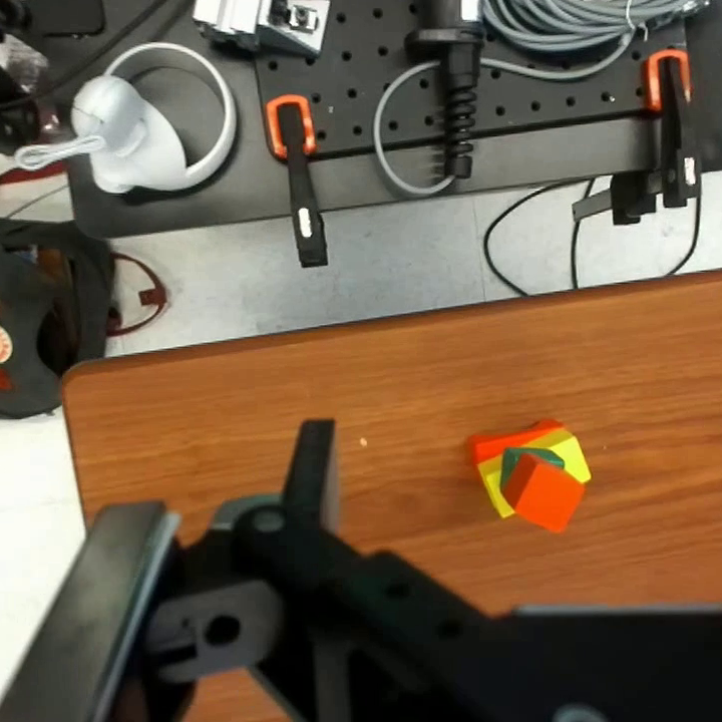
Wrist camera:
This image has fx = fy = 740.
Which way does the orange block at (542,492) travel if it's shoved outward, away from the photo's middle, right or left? right
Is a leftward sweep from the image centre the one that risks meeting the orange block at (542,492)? no
